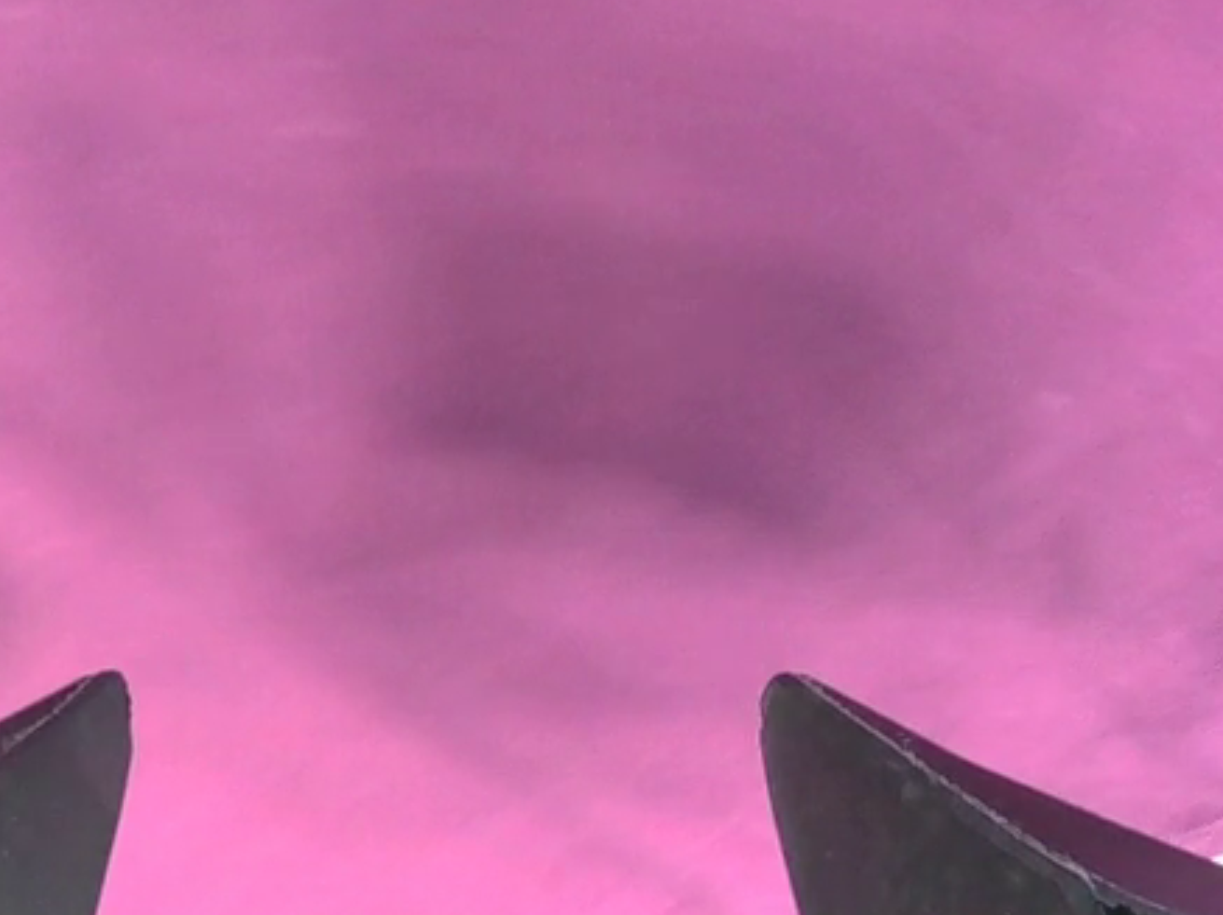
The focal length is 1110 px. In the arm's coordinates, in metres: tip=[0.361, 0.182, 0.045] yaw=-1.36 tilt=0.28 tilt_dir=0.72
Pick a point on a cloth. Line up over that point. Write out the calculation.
Cloth: pixel (451, 325)
Spot straight below the gripper: (471, 569)
Gap right in the picture ≈ -0.003 m
Gap up in the picture ≈ 0.043 m
Picture right, in the arm's axes = (cos(yaw), sin(yaw)) = (cos(-1.36), sin(-1.36)) = (0.209, -0.978)
Picture up, in the arm's axes = (-sin(yaw), cos(yaw)) = (0.978, 0.209)
Move = gap right * picture right + gap up * picture up = -0.003 * (0.209, -0.978) + 0.043 * (0.978, 0.209) = (0.041, 0.012) m
Target = tip + move = (0.361, 0.182) + (0.041, 0.012) = (0.402, 0.194) m
Distance to move = sqrt(0.041^2 + 0.012^2) = 0.043 m
Lined up already (within 0.02 m)? 0.043 >= 0.02, so no
